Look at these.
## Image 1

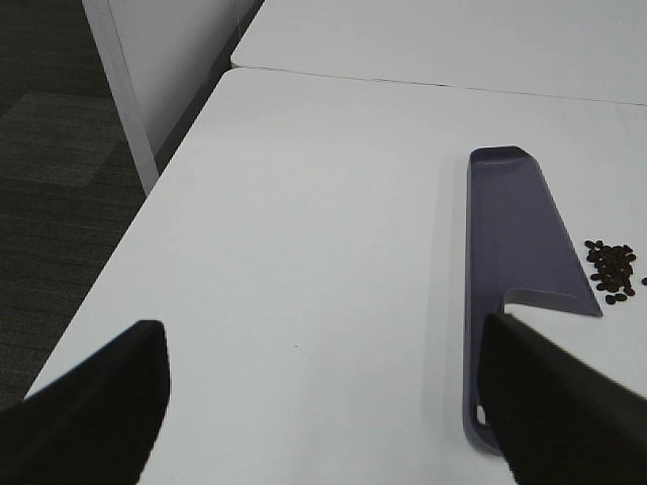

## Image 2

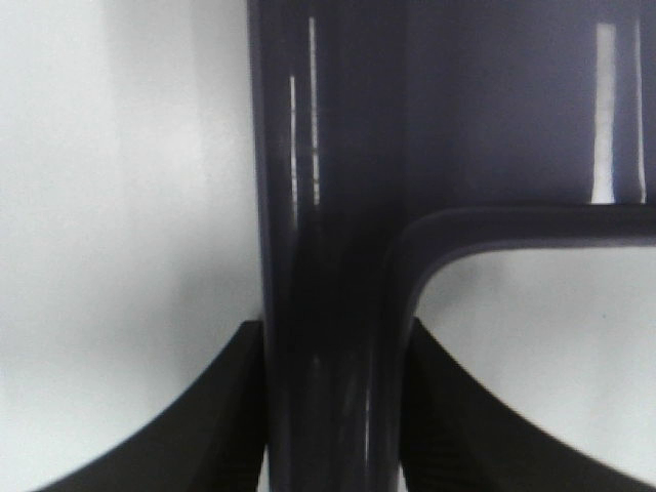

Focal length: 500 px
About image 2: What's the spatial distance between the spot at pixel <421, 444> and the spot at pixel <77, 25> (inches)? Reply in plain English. Best guess: 4.5in.
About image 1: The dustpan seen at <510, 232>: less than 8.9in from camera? No.
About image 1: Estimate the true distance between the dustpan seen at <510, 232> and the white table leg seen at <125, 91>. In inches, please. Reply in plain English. Close to 17.3in.
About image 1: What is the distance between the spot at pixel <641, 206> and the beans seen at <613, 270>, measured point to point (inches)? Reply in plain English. Just about 4.6in.
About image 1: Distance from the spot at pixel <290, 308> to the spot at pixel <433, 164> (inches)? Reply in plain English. About 10.2in apart.
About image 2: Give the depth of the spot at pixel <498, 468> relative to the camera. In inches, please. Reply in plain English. Its depth is about 2.5in.
